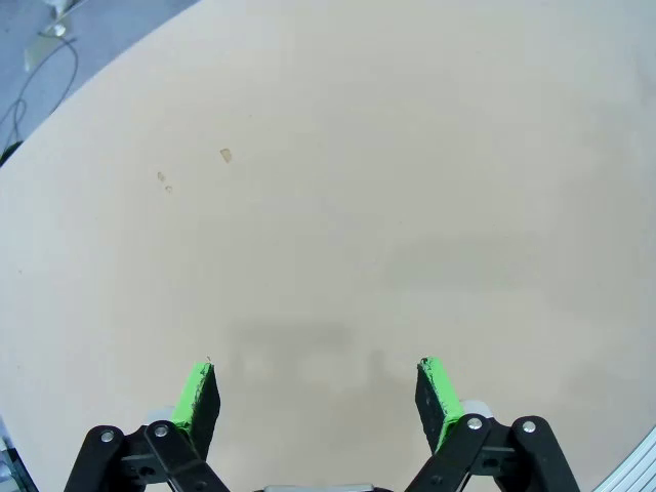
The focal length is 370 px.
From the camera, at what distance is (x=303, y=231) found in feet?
0.864

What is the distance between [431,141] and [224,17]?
0.724ft

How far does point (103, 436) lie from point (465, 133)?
0.283 metres

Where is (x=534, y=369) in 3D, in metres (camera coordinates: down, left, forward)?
(0.088, -0.154, 0.238)

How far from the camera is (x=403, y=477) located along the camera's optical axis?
0.238m

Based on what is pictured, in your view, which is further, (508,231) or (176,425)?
(508,231)

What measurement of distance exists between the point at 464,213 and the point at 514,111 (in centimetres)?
9.9

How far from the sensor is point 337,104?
0.888 feet

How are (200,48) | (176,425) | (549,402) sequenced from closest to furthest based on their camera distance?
1. (176,425)
2. (549,402)
3. (200,48)

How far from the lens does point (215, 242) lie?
0.268 metres

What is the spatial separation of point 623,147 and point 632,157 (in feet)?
0.044

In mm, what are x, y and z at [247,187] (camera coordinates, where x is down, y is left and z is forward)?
(-48, 60, 270)

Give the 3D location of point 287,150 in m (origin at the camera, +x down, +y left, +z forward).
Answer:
(-0.076, 0.030, 0.270)

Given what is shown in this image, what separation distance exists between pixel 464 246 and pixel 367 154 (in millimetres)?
97

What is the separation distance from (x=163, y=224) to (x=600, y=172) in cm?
36.0

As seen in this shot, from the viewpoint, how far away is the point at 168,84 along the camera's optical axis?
0.286 m

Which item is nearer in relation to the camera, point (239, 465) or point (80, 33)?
point (239, 465)

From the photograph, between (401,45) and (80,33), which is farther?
(80,33)

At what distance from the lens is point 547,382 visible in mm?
236

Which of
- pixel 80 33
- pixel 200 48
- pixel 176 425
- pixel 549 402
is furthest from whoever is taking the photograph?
pixel 80 33

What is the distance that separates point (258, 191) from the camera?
26.9cm

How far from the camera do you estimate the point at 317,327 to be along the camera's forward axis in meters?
0.255

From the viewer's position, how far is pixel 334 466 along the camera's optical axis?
243 millimetres
